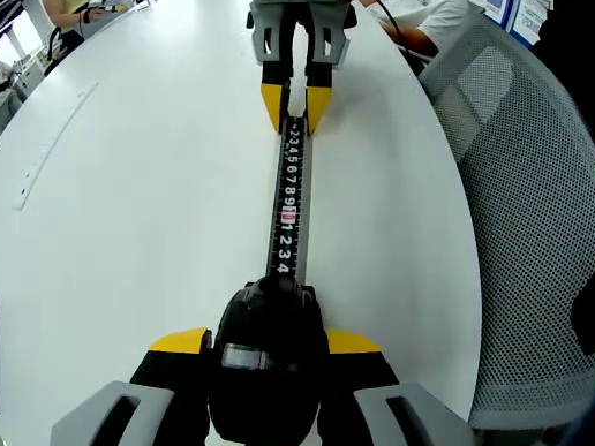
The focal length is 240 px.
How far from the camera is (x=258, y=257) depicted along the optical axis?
0.597ft

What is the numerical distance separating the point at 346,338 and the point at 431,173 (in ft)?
0.636

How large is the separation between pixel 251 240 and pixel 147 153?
0.162 meters

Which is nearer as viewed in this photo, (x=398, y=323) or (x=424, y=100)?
(x=398, y=323)

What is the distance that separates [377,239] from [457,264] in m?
0.082

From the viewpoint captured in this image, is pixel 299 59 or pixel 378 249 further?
pixel 299 59

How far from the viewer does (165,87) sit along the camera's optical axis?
281 mm

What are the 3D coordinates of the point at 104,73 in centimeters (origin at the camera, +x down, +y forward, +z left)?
(-34.3, 33.9, 42.4)

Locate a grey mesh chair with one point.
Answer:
[533, 228]

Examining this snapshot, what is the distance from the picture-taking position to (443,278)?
17.8 cm

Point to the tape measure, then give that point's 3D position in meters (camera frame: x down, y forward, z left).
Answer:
(269, 382), at (0.055, 0.071, 0.008)

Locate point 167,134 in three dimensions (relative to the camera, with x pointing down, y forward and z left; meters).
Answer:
(-0.102, 0.236, 0.146)

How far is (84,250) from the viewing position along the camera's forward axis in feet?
0.577

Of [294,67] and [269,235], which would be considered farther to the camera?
[294,67]

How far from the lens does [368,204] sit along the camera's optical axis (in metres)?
0.203

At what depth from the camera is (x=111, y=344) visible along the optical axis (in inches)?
5.65

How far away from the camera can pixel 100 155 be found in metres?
0.228

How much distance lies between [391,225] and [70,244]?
0.323m

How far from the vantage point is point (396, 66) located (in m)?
0.302
